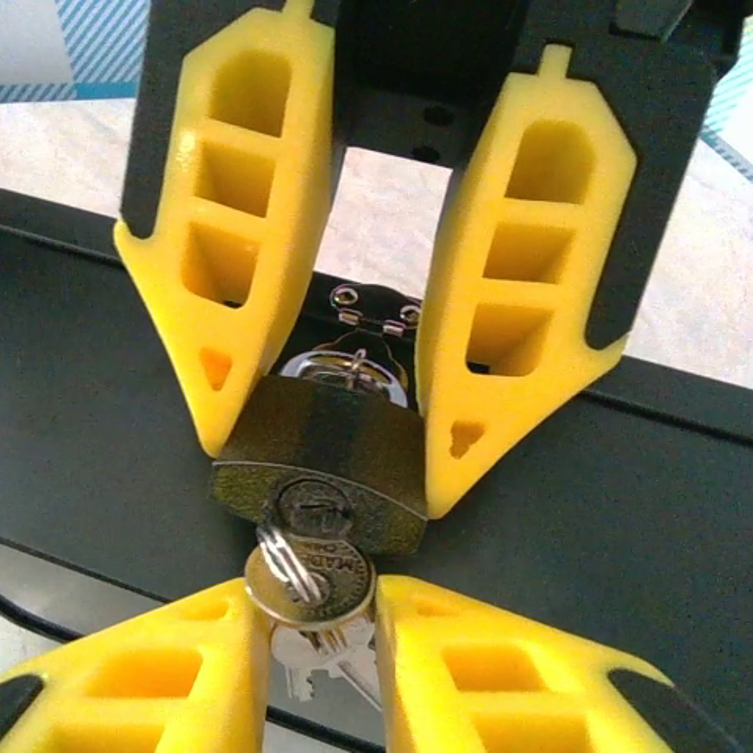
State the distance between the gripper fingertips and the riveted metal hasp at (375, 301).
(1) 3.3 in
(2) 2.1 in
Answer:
1
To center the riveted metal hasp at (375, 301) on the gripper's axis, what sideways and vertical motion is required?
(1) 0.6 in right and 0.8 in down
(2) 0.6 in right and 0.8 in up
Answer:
2
